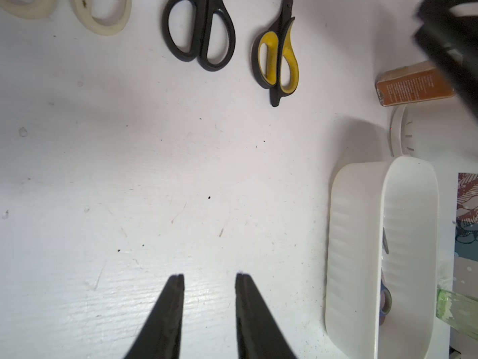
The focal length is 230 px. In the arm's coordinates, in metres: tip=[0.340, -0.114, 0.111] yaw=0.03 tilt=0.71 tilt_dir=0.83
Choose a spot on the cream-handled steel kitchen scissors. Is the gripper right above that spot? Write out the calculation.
Cream-handled steel kitchen scissors: pixel (39, 8)
Going straight down, the gripper lands at: (147, 225)
Error right in the picture ≈ -0.070 m
Error up in the picture ≈ 0.139 m
Picture right, in the arm's axes = (cos(yaw), sin(yaw)) = (cos(0.03), sin(0.03)) = (1.000, 0.030)
Picture up, in the arm's axes = (-sin(yaw), cos(yaw)) = (-0.030, 1.000)
Move = error right × picture right + error up × picture up = -0.070 × (1.000, 0.030) + 0.139 × (-0.030, 1.000) = (-0.074, 0.137) m
Goal = tip + move = (0.340, -0.114) + (-0.074, 0.137) = (0.266, 0.023) m
Length of the move = √((-0.074)² + 0.137²) = 0.156 m
Lined up (within 0.02 m)? 0.156 ≥ 0.02, so no
